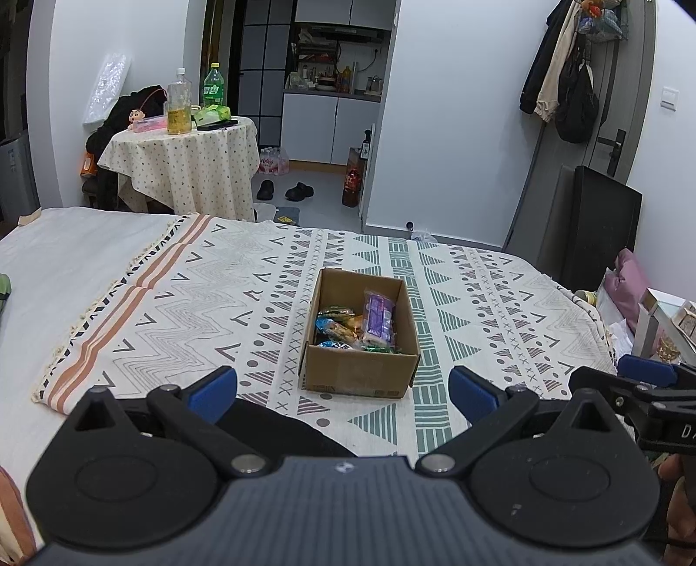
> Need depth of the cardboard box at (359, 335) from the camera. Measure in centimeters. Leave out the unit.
51.6
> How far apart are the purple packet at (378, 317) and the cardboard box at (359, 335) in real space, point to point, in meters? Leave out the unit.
0.045
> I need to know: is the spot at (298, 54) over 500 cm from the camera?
no
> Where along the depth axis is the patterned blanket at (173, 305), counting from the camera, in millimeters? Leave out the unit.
587
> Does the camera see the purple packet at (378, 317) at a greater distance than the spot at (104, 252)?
no
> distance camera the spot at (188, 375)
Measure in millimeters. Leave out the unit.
451
